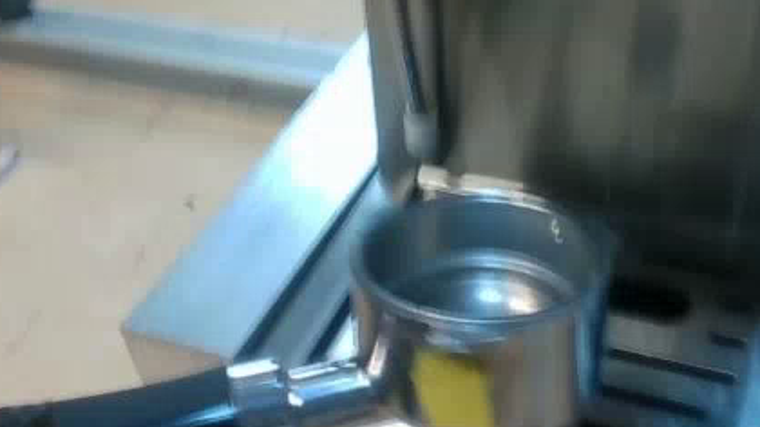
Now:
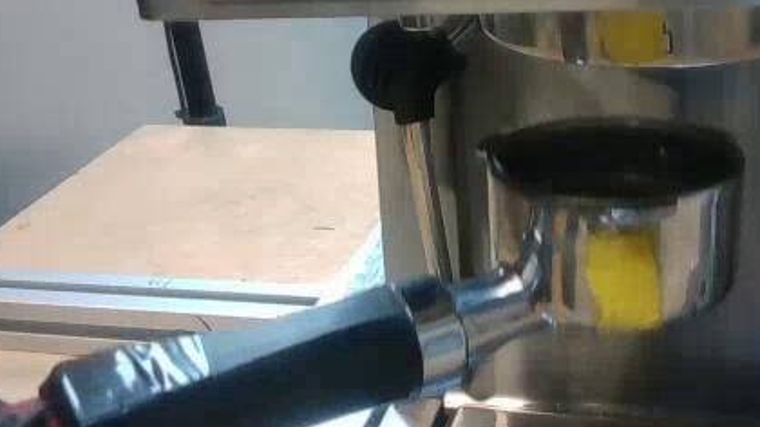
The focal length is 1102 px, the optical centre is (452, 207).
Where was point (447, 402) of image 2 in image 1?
[421, 180]
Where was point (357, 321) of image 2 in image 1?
moved
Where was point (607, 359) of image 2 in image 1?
[550, 151]
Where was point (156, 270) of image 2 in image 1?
[213, 20]
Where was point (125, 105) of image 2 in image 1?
out of view
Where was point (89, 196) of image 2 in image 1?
out of view
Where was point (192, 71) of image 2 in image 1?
out of view
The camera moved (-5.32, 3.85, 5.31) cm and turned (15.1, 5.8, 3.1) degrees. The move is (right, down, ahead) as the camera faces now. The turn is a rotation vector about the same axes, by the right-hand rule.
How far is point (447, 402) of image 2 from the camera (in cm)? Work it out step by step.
Match in image 1: (421, 180)
Lens distortion: small
Without the rotation = (421, 180) rotated by (-15.1, -5.8, -3.1) degrees = (312, 482)
Disparity in x = 312 − 447 = -135 px
Pixels from centre = 312 − 452 = -140 px
Depth = (focal length × move right − pixels from centre × move ahead) ÷ disparity = (1102 × (-5.32) − (-140) × 5.31) ÷ (-135) = (-5862.64 − (-743.4)) ÷ (-135) = -5119.24 ÷ (-135) = 37.9 cm
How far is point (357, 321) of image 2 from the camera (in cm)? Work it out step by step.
Match in image 1: it moved, so can't triangulate
Estimated depth ≈ 24.0 cm
